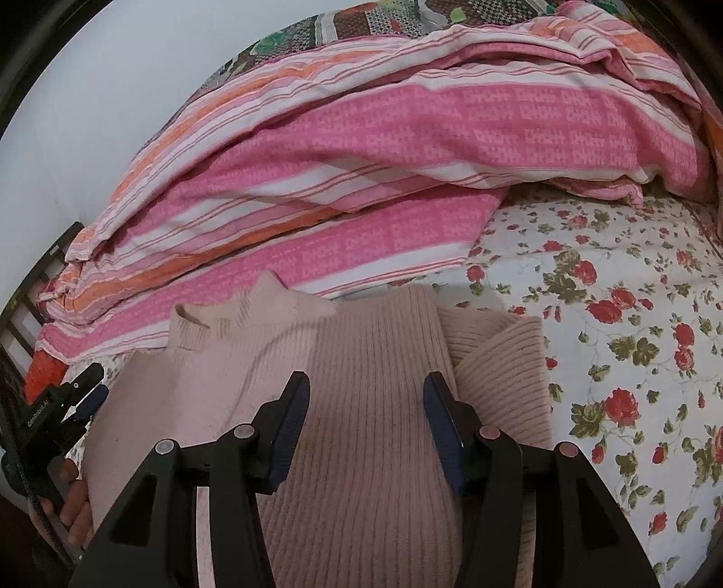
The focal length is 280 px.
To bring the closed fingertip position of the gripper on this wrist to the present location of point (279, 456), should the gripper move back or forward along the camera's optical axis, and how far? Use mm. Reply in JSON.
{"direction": "back", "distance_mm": 56}

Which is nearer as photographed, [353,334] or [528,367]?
[528,367]

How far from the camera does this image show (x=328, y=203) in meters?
0.225

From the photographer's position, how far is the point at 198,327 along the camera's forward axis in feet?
0.730

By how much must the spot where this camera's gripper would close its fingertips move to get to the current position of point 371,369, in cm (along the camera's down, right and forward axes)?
(-0.5, 0.1, 1.1)

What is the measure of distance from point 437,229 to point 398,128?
83 millimetres

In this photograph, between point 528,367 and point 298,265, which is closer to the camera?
point 528,367

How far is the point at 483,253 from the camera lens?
0.189 metres

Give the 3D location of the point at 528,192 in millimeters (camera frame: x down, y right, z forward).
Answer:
(-115, 161, 228)

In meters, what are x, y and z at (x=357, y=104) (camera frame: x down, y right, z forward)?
(-0.153, -0.008, 0.169)

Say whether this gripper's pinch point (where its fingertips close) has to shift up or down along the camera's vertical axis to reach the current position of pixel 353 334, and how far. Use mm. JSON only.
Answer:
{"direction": "up", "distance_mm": 21}

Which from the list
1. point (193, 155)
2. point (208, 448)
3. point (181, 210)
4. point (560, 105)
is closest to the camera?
point (208, 448)

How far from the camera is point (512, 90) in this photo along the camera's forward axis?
13.6cm

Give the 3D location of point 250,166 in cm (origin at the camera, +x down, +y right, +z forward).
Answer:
(-12.4, -10.2, 20.6)

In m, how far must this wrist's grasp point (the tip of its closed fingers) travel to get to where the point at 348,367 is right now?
0.020

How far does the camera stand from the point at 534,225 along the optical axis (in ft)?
0.631

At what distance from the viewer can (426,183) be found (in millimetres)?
204

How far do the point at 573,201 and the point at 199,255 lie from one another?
40.3 centimetres

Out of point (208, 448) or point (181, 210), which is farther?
point (181, 210)

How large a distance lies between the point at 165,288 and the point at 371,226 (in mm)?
320

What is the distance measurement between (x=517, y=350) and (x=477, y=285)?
0.232 ft

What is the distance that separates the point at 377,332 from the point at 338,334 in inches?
0.98

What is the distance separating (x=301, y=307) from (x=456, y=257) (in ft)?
0.380

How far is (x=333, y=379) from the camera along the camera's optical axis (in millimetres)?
141

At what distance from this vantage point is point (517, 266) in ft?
0.549

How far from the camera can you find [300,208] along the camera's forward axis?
0.234m

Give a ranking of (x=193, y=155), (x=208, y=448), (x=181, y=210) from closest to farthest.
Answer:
(x=208, y=448) → (x=193, y=155) → (x=181, y=210)
